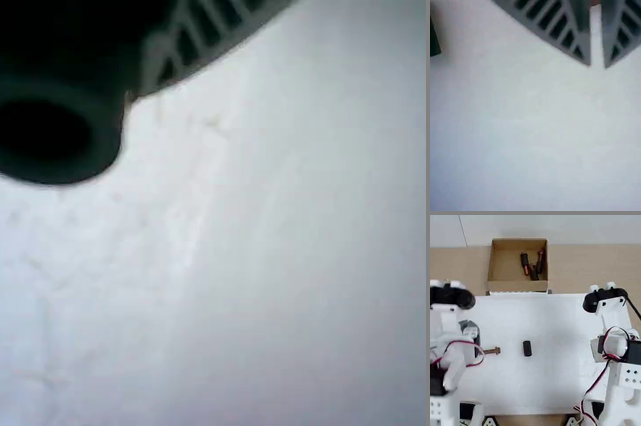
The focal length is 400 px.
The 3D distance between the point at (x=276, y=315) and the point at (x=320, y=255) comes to 46mm.
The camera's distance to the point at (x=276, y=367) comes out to 256mm.
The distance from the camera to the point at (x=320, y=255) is 245mm.
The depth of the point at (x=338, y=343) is 254mm.
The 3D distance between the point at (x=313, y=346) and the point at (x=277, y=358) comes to 24mm.
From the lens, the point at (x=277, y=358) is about 255mm away.
